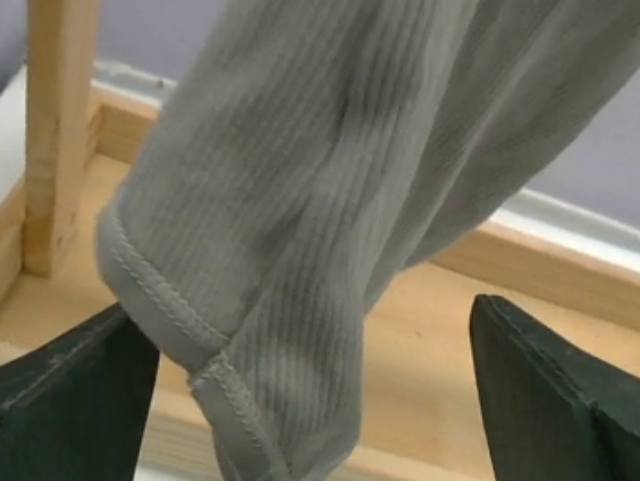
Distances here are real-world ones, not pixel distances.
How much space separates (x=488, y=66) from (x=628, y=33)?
0.032m

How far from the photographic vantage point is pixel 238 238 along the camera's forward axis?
0.105 m

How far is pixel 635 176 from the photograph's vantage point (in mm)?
670

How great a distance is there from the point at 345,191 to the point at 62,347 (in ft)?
0.167

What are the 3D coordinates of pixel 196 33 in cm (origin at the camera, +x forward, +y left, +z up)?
(61.1, 10.6, 17.8)

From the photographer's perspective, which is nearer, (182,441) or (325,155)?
(325,155)

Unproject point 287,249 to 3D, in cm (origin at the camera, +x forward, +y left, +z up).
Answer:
(10.6, 0.5, -0.1)

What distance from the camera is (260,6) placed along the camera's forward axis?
9.5cm

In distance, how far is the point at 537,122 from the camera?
0.162m

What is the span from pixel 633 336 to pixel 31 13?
0.498m

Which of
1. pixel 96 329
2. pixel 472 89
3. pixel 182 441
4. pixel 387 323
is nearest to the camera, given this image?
pixel 96 329

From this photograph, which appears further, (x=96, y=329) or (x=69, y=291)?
(x=69, y=291)

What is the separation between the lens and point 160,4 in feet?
1.951

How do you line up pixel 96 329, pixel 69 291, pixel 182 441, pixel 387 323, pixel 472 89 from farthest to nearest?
pixel 387 323 → pixel 69 291 → pixel 182 441 → pixel 472 89 → pixel 96 329

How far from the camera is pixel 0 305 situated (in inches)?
16.14

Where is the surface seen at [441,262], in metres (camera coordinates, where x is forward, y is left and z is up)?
(0.555, -0.095, -0.017)

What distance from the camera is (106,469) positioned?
120 millimetres

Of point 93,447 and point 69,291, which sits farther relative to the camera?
point 69,291

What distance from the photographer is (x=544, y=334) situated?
11.5 centimetres

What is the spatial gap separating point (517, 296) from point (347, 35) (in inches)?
19.56

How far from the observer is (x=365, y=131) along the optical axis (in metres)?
0.101

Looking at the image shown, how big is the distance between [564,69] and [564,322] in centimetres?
44.4

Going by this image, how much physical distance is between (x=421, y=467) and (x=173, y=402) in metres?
0.131
